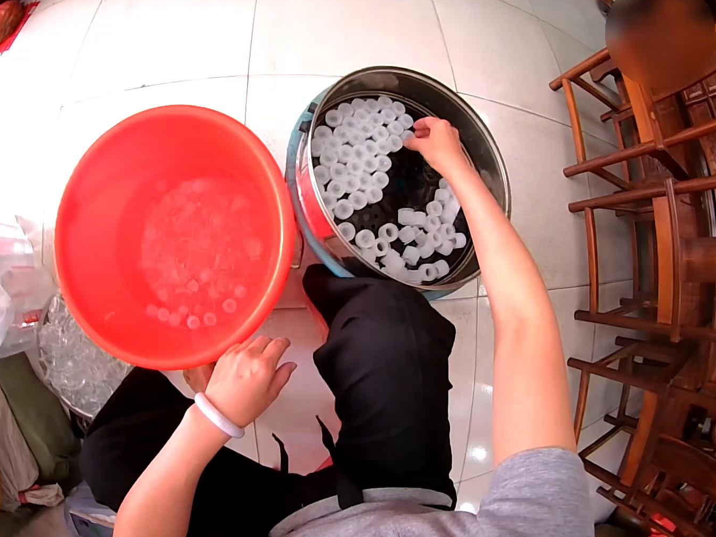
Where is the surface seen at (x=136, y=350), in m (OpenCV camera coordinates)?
(-0.317, 0.120, 0.380)

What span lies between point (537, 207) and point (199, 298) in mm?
950

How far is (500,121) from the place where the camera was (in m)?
0.85

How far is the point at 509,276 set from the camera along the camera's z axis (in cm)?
31.3

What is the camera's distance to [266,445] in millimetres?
696

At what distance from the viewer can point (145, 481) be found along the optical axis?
219 millimetres

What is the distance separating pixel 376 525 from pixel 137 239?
608 mm

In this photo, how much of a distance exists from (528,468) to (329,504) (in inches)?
10.02

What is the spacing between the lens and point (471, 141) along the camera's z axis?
1.640ft

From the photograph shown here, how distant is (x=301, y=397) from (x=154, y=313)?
0.38 m

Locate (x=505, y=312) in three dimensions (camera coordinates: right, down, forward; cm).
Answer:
(15.3, 4.4, 30.8)

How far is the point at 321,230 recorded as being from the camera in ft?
1.30

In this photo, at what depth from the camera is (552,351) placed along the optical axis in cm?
25.2

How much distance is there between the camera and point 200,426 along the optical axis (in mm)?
252

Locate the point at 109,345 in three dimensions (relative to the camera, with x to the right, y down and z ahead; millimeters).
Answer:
(-331, 105, 335)

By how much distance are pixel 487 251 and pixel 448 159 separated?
13.3 cm

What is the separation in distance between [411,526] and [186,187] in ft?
1.91

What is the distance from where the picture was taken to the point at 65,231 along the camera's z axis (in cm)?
31.8
